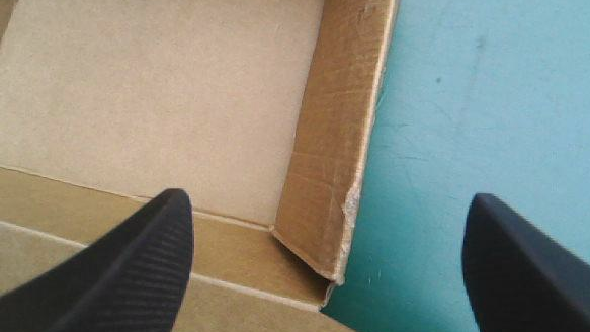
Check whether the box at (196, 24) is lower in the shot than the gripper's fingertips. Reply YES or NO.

NO.

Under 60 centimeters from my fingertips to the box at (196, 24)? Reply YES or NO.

YES.

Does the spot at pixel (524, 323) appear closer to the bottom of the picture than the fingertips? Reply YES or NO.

YES.

